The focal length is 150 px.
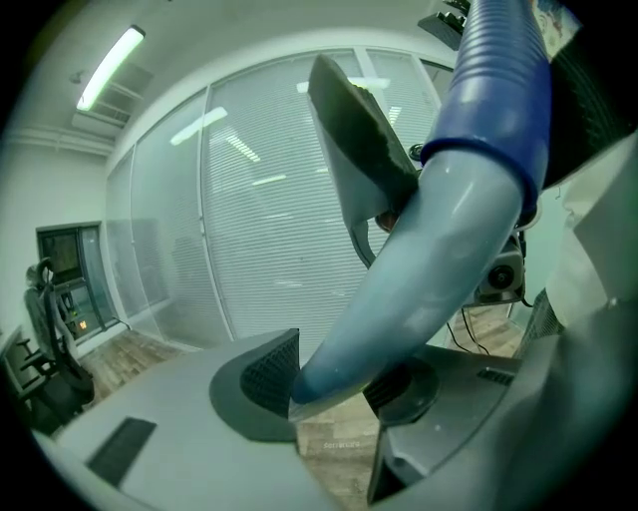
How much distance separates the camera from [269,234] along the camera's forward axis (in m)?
0.863

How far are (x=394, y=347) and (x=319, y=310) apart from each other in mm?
917

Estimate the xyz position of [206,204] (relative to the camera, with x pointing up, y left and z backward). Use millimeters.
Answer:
(350, 802, -854)

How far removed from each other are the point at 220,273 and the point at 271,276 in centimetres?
39.8

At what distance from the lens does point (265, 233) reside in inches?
34.04

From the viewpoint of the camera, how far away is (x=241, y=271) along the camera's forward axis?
3.009ft

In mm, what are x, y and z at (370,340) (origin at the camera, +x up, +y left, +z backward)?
(-40, -21, -62)

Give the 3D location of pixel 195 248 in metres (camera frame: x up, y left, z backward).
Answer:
(0.051, 0.933, -0.907)

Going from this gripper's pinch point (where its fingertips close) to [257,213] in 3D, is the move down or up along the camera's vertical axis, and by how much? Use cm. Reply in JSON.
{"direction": "up", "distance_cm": 30.7}

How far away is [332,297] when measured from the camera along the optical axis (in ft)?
2.954

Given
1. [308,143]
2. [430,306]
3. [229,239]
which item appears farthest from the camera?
[229,239]

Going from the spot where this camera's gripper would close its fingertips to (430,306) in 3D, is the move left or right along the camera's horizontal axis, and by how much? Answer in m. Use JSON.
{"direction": "right", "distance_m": 0.039}

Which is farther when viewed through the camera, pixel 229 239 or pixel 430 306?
pixel 229 239

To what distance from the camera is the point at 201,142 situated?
76.9 cm

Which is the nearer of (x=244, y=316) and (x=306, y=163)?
(x=306, y=163)

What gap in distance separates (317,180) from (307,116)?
17.21 inches

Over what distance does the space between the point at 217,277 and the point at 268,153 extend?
35.47 inches

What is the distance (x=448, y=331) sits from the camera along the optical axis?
913 millimetres

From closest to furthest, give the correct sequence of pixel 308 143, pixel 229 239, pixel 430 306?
pixel 430 306 < pixel 308 143 < pixel 229 239

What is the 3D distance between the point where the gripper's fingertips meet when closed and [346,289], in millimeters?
803

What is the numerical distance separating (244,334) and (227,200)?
98.3 cm

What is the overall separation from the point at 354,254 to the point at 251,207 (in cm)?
67.8

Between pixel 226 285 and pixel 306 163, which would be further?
pixel 226 285

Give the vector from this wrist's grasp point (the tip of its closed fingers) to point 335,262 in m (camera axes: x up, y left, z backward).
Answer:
(0.007, -0.060, -0.754)

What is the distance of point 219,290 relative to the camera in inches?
37.60

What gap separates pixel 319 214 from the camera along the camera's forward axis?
826 mm

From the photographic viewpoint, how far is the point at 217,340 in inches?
41.93
